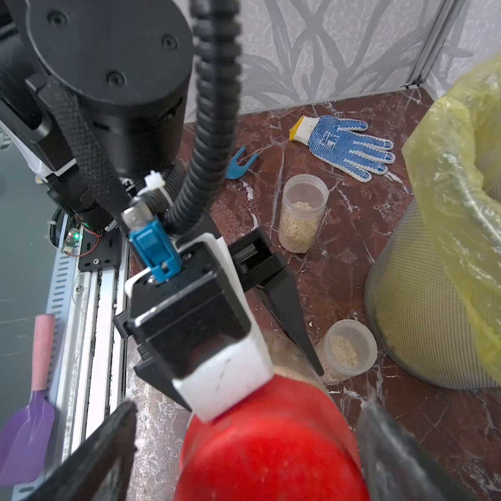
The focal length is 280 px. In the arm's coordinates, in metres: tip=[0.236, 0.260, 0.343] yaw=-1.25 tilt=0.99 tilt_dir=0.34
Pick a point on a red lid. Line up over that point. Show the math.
Red lid: at (277, 449)
Going straight down, the gripper lands at: (246, 413)
Error right in the image ≈ 0.010 m
Error up in the image ≈ -0.009 m
Image right, in the arm's axes = (cos(yaw), sin(yaw)) = (cos(-1.25), sin(-1.25)) = (0.315, -0.949)
Image up, in the arm's axes = (-sin(yaw), cos(yaw)) = (0.949, 0.315)
Move = error right × image right + error up × image up = 0.010 × (0.315, -0.949) + (-0.009) × (0.949, 0.315) = (-0.005, -0.012) m
Goal = tip + move = (0.236, 0.260) + (-0.005, -0.012) = (0.231, 0.248) m
Length of the move = √((-0.005)² + (-0.012)²) = 0.013 m
Lined up before the move (within 0.02 m)? 0.013 < 0.02, so yes
